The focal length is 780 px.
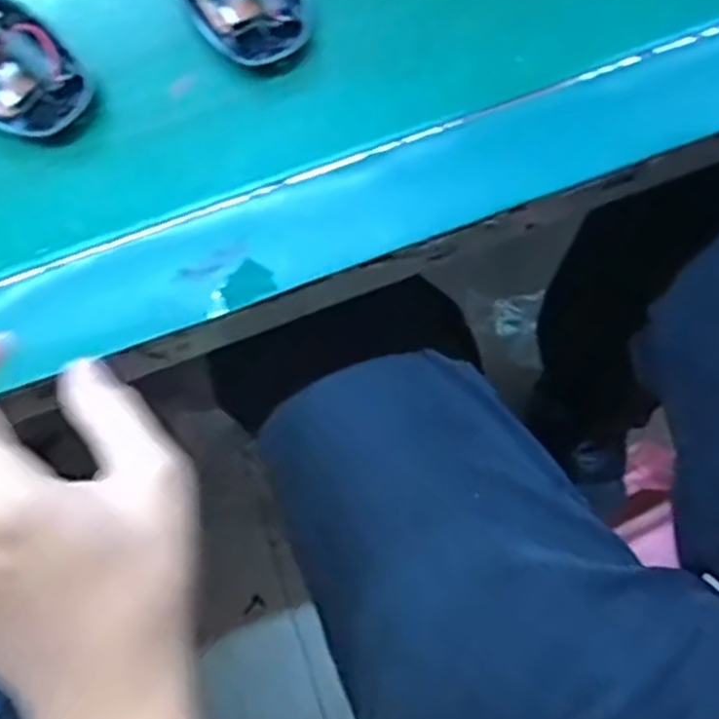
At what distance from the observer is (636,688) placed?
1.372 feet

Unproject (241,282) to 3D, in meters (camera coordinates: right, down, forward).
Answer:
(-0.054, -0.037, 0.362)

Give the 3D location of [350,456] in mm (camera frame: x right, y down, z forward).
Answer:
(-4, 54, 462)

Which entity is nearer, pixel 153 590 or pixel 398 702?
pixel 153 590

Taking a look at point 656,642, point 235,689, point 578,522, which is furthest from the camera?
point 235,689

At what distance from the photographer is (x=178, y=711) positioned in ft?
0.968

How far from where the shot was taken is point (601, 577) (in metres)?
0.451

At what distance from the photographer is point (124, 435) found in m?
0.306

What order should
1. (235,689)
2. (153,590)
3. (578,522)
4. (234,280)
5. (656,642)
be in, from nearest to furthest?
(153,590) < (234,280) < (656,642) < (578,522) < (235,689)

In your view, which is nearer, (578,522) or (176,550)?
(176,550)

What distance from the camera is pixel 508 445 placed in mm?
481

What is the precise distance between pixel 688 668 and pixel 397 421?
20.2 cm

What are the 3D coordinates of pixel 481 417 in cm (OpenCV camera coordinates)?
(7.6, 3.4, 47.9)

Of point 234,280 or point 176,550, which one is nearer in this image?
point 176,550

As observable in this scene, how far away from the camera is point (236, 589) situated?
1059mm

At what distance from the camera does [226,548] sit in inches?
41.96

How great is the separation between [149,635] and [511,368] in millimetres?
765

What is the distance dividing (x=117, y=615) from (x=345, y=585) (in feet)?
0.647

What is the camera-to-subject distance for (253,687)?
102.1 centimetres

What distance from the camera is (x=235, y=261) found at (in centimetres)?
36.4

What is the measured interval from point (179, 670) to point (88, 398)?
106mm
